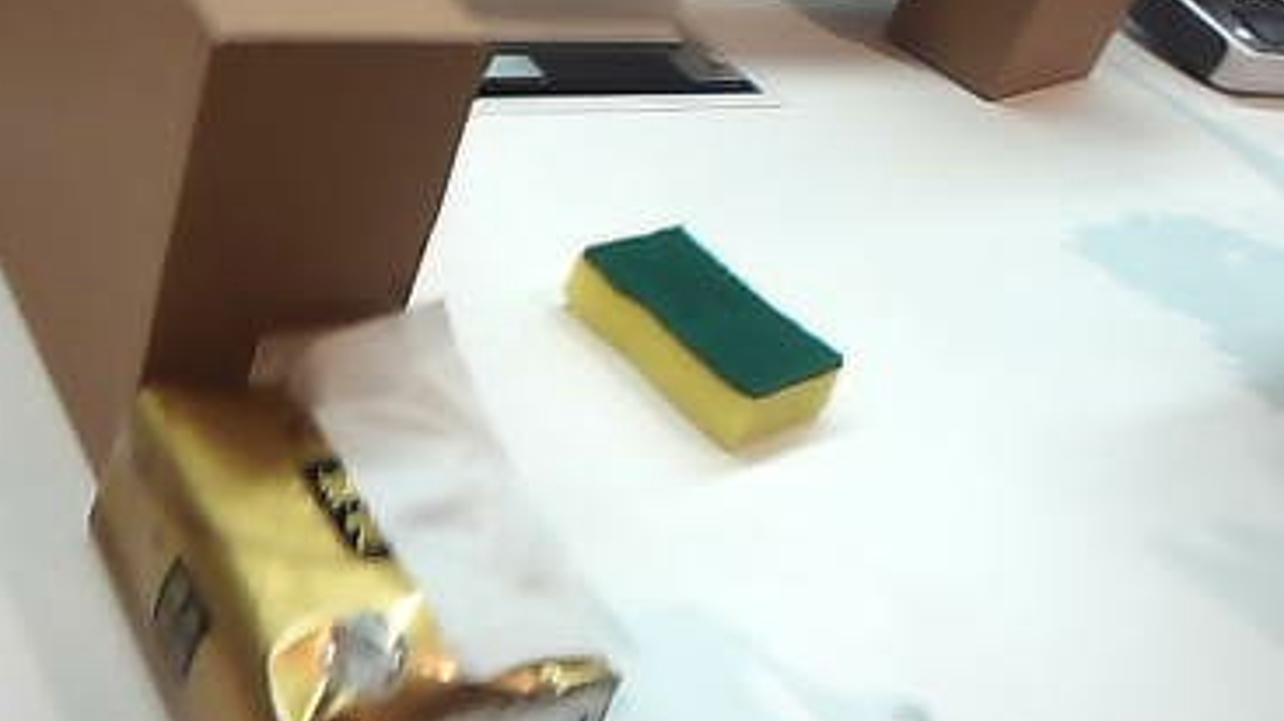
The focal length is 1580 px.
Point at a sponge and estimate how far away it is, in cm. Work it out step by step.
Position in the image: (711, 344)
Opposite edges: (589, 250), (805, 417)
Apparent size = √((805 − 589)² + (417 − 250)²) = 273 px
Physical size ≈ 11.4 cm
Distance from the camera = focal length × physical size ÷ apparent size = 1580 × 11.4 ÷ 273 = 66.0 cm
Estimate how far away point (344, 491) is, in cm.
45.1
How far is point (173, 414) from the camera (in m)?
0.468
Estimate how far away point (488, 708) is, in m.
0.412
